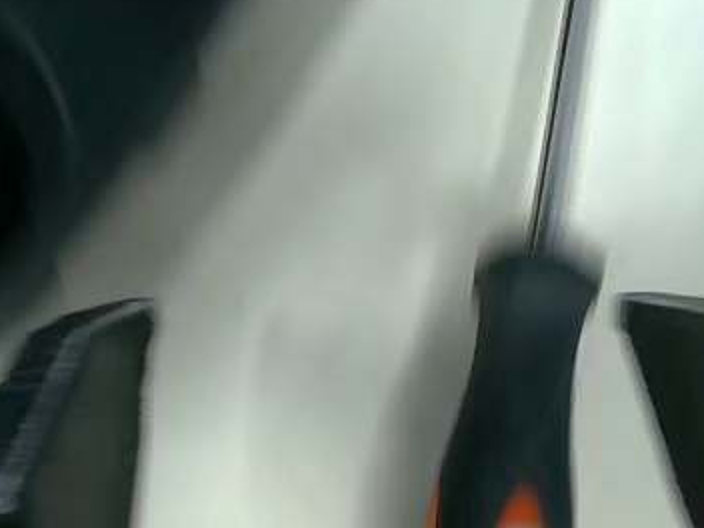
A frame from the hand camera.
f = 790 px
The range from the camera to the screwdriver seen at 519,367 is 6in.
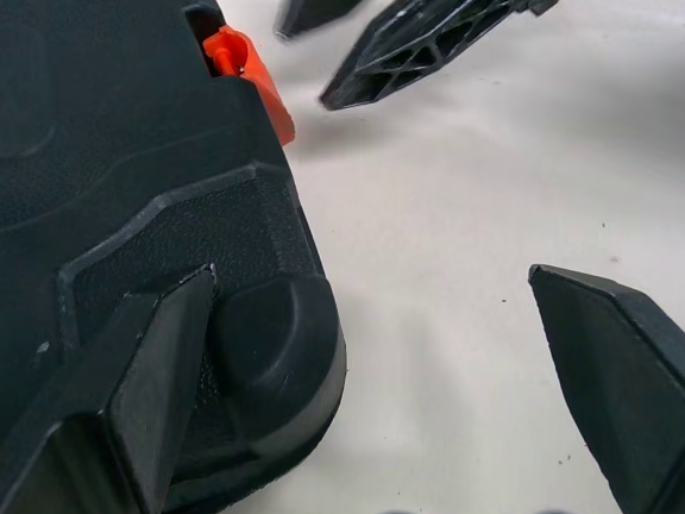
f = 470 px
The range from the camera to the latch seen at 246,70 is 6in.
